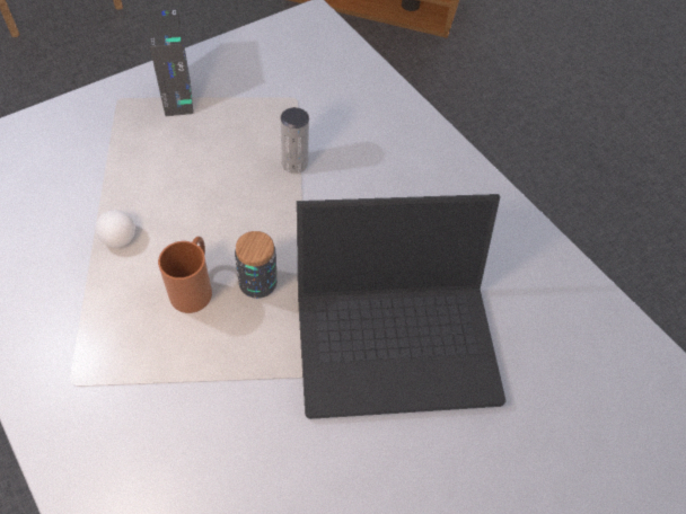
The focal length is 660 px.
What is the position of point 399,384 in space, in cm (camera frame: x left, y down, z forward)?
(-9.2, 20.6, 106.8)

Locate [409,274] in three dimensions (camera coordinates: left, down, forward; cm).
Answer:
(-11.3, 3.0, 113.6)

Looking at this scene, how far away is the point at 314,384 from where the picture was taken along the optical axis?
1059 millimetres

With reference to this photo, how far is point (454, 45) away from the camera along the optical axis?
2.478 m

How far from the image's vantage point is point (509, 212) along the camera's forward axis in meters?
1.290

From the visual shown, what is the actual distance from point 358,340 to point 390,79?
0.656m

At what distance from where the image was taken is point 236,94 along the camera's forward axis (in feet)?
4.658

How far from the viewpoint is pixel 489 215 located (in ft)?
3.517

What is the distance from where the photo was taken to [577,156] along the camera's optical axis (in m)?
2.211

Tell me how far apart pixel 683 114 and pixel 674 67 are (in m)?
0.251

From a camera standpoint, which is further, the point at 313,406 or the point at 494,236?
the point at 494,236

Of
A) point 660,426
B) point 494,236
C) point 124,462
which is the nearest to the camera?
point 124,462

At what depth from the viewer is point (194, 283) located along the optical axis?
41.59 inches

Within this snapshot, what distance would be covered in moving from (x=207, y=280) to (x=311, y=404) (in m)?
0.265

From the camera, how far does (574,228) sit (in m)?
2.046

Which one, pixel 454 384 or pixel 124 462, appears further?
pixel 454 384

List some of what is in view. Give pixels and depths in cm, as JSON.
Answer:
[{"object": "mug", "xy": [184, 265], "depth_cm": 112.8}, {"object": "box", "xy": [170, 62], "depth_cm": 125.6}, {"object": "can", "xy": [295, 140], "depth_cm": 122.3}, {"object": "laptop", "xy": [395, 304], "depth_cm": 114.6}]

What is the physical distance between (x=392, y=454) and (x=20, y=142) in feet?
3.074
